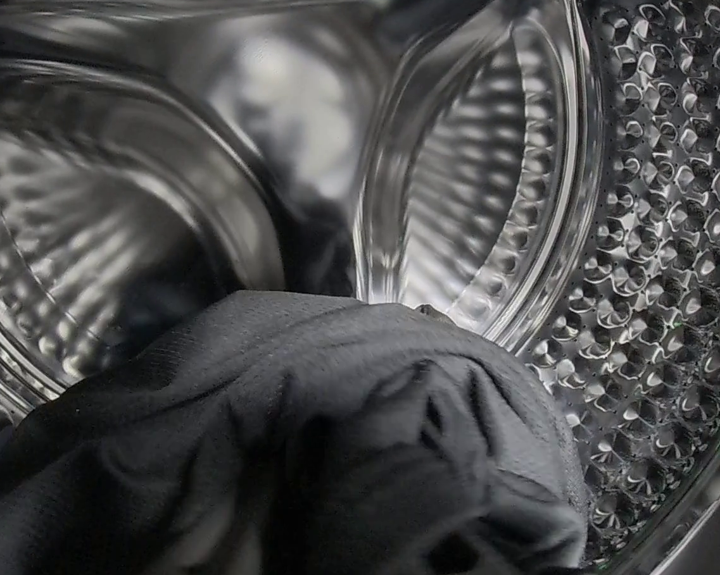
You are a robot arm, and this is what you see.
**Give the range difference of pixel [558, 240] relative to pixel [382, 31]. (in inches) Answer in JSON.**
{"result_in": 4.9}

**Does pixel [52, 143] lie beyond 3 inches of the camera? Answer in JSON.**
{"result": true}

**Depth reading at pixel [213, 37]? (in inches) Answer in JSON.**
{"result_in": 4.7}

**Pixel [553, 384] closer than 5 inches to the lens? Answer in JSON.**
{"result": false}

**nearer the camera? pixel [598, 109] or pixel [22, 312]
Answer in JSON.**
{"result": "pixel [22, 312]"}

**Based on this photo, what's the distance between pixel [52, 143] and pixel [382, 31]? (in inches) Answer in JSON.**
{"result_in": 7.2}

